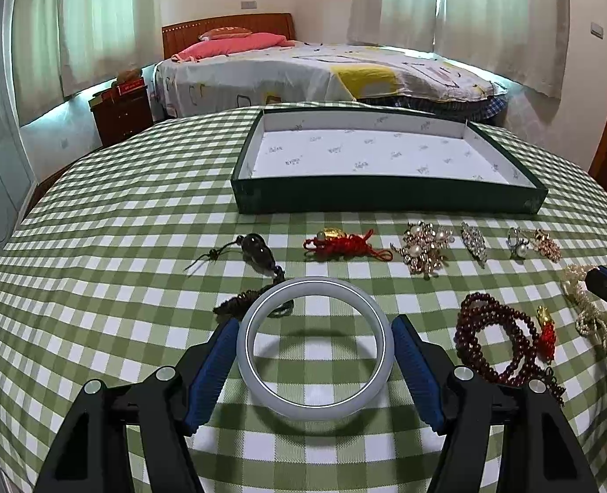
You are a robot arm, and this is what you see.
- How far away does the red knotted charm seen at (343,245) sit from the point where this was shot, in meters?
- In this image, the depth of the red knotted charm seen at (343,245) is roughly 0.189 meters.
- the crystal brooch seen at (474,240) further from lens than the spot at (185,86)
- No.
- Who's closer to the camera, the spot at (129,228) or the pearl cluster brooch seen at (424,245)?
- Measured from the camera, the closer of the spot at (129,228) and the pearl cluster brooch seen at (424,245) is the pearl cluster brooch seen at (424,245).
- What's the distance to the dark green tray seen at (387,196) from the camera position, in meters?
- Along the camera's viewing axis, the dark green tray seen at (387,196) is 0.218 meters out.
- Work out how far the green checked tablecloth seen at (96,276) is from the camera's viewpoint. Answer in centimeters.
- The distance from the camera to the green checked tablecloth seen at (96,276) is 18.4 centimeters.
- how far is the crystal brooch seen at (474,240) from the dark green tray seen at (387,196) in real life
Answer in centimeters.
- The 3D distance between the dark green tray seen at (387,196) and the crystal brooch seen at (474,240) comes to 8.4 centimeters.
